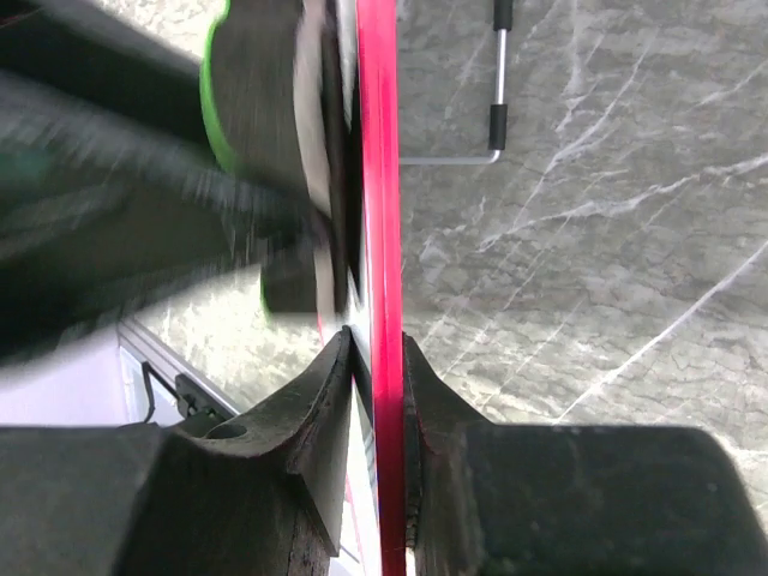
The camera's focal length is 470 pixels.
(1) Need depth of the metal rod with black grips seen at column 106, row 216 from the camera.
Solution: 8.5 cm.
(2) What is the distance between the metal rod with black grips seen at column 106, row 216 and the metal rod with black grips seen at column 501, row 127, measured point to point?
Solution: 24.2 cm.
